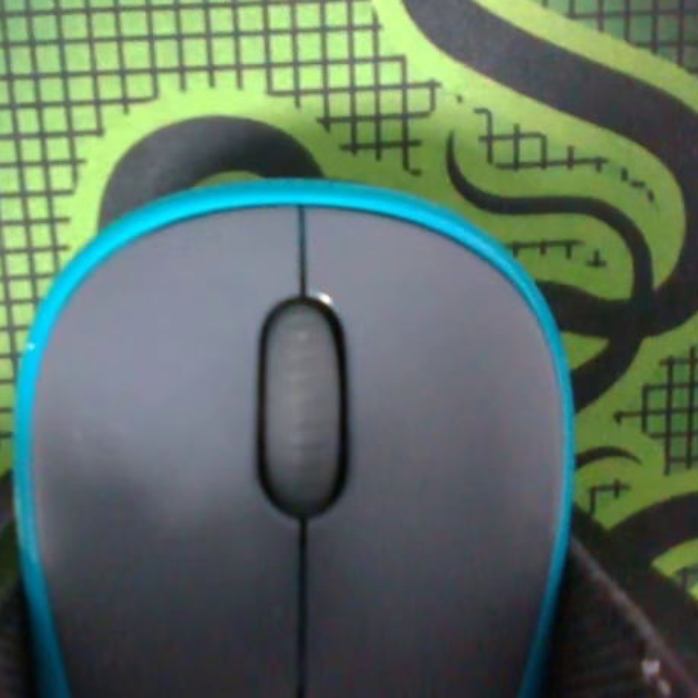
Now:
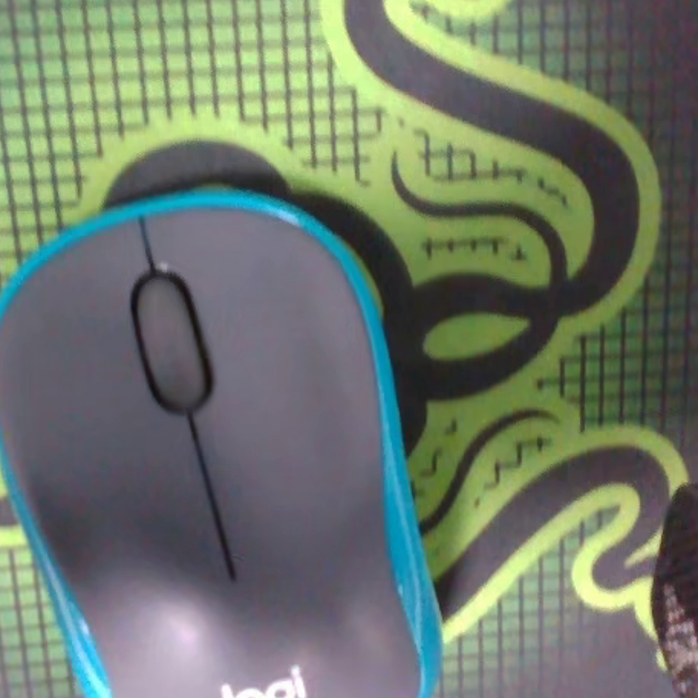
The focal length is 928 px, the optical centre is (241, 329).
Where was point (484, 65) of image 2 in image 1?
[558, 30]
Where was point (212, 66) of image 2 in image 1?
[234, 26]
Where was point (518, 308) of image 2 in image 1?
[594, 325]
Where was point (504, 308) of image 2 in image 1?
[578, 324]
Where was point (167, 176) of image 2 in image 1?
[180, 160]
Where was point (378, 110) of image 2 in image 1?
[432, 84]
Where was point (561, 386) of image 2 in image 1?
[643, 419]
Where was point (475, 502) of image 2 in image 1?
hidden
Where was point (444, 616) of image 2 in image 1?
hidden
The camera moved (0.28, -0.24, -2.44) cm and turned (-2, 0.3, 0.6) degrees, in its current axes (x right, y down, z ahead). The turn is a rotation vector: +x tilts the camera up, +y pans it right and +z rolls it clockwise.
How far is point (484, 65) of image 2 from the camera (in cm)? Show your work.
In image 1: (558, 30)
Lens distortion: small
Corrected for the turn = (558, 30) rotated by (2, -0.3, -0.6) degrees = (553, -9)
Shift in y = -9 − 65 = -74 px
Pixels from centre = -9 − 329 = -338 px
Depth = (focal length × move down − pixels from centre × move ahead) ÷ shift = (928 × (-0.24) − (-338) × (-2.44)) ÷ (-74) = (-222.72 − 824.72) ÷ (-74) = -1047.44 ÷ (-74) = 14.2 cm
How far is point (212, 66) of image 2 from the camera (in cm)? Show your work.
In image 1: (234, 26)
Lens distortion: small
Corrected for the turn = (234, 26) rotated by (2, -0.3, -0.6) degrees = (226, -10)
Shift in y = -10 − 66 = -76 px
Pixels from centre = -10 − 329 = -339 px
Depth = (focal length × move down − pixels from centre × move ahead) ÷ shift = (928 × (-0.24) − (-339) × (-2.44)) ÷ (-76) = (-222.72 − 827.16) ÷ (-76) = -1049.88 ÷ (-76) = 13.8 cm
